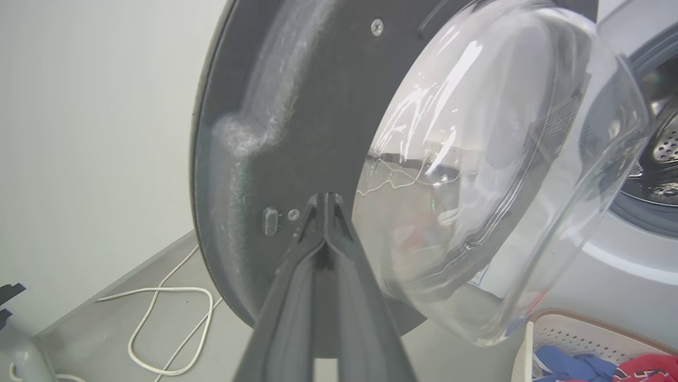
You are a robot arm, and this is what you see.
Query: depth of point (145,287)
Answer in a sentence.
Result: Relative to the camera, point (145,287) sits at a depth of 0.753 metres.
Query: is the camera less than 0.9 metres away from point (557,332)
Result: yes
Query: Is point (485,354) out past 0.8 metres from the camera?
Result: no
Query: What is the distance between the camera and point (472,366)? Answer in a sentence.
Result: The camera depth at point (472,366) is 0.522 metres.
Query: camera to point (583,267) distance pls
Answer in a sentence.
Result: The camera depth at point (583,267) is 0.459 metres.
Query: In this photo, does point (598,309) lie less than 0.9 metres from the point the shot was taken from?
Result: yes
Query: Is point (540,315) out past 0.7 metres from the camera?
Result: no
